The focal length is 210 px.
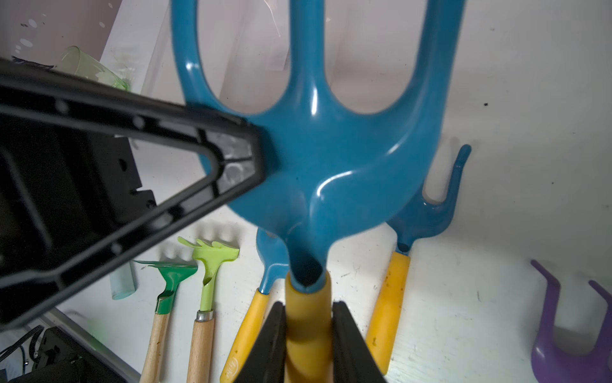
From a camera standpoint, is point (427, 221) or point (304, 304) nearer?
point (304, 304)

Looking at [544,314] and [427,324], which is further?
[427,324]

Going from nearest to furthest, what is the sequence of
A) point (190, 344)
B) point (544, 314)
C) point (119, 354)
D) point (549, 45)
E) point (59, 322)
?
point (544, 314) → point (549, 45) → point (190, 344) → point (119, 354) → point (59, 322)

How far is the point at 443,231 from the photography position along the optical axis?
215mm

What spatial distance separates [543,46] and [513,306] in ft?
0.785

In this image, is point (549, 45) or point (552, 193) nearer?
point (552, 193)

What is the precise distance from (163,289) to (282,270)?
0.197m

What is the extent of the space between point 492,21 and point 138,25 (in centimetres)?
60.3

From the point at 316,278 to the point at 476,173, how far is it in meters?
0.220

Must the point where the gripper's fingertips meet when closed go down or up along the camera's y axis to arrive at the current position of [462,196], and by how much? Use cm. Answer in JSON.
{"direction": "up", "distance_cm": 4.4}

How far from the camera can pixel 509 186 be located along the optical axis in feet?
0.672

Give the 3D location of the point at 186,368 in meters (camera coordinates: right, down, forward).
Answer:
(-0.152, 0.212, 0.273)

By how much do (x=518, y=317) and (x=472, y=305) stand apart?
3.4 cm

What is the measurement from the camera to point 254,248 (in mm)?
273

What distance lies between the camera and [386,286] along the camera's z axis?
8.13 inches

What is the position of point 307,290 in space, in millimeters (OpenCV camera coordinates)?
(1, 33, 75)

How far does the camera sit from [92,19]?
47.9 cm

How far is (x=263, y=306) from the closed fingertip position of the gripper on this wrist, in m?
0.169

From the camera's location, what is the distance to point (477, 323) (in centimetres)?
19.4

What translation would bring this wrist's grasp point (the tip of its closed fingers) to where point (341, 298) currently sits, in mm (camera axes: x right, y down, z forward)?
(39, 60, 138)

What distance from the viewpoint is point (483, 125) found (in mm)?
220

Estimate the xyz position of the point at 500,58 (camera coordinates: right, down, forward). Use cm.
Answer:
(20.6, -12.9, 22.6)

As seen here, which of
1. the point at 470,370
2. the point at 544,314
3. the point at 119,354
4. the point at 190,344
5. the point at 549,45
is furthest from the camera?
the point at 119,354

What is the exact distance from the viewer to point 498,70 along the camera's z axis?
0.737 ft

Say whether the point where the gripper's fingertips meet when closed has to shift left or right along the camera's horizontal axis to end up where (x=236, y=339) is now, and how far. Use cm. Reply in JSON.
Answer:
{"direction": "left", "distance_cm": 7.7}

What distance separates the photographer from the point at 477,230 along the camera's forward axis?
0.677ft

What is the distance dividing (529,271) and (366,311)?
0.149 metres
